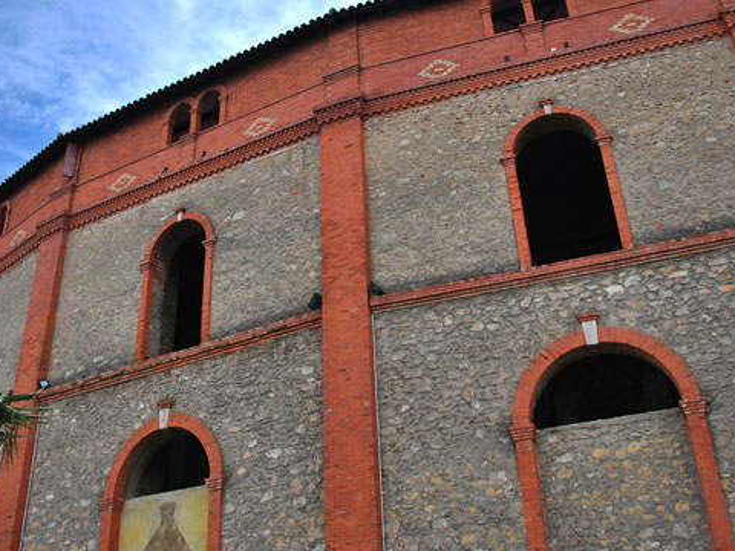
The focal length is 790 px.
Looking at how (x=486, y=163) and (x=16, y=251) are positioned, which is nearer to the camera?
(x=486, y=163)

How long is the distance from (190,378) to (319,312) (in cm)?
247

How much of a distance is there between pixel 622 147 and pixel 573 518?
5407 millimetres

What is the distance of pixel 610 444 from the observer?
9481 millimetres

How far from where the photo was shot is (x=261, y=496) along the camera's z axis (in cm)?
1083

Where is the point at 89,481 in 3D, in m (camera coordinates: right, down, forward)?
(-4.45, 3.30, 12.51)

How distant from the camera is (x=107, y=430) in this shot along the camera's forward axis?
41.9ft

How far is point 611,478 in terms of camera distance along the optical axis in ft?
30.5

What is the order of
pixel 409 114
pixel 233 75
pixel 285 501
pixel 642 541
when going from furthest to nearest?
1. pixel 233 75
2. pixel 409 114
3. pixel 285 501
4. pixel 642 541

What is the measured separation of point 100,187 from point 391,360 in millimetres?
8232

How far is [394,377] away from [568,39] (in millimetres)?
6329

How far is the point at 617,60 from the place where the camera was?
12.3 metres

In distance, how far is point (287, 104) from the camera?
46.6 ft

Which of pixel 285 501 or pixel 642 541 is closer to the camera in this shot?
pixel 642 541

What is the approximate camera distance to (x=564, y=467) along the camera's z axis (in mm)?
9525

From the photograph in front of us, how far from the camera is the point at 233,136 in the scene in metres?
14.6

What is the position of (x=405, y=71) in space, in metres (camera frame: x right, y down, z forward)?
(0.64, -3.49, 13.44)

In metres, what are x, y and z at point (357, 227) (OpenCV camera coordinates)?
(-0.15, -0.73, 11.97)

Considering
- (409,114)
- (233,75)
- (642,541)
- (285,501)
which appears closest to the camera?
(642,541)

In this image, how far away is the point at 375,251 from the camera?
468 inches

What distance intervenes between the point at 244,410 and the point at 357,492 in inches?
97.5

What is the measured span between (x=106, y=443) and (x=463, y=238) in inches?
260

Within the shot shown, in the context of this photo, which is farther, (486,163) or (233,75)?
(233,75)
